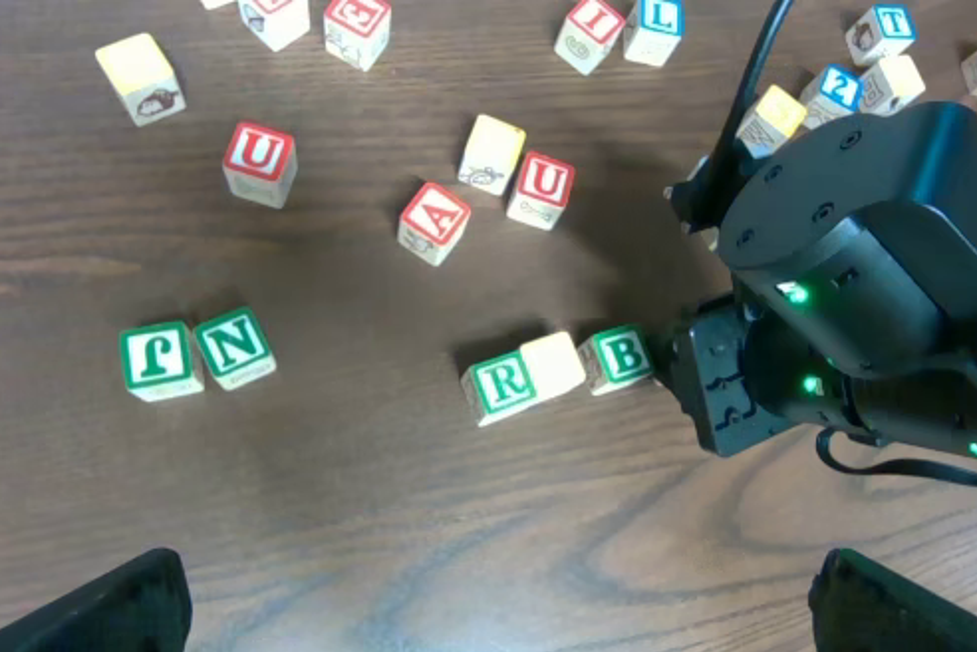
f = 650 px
Tap the pale block at <497, 140> on its side farthest from the yellow block at <136, 62>. Does it scoot left or right as the camera sees it? Format: JSON
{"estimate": "left"}
Turn the picture upside down. Is the green cube at <233, 344> now to the left or right of the pale block at <497, 140>? Format: JSON
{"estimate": "right"}
With 12 o'clock as straight ahead, which is closer to the direction of the yellow block at <136, 62> for a viewer at the camera looking where it looks: 9 o'clock or 3 o'clock? Format: JSON
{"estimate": "9 o'clock"}
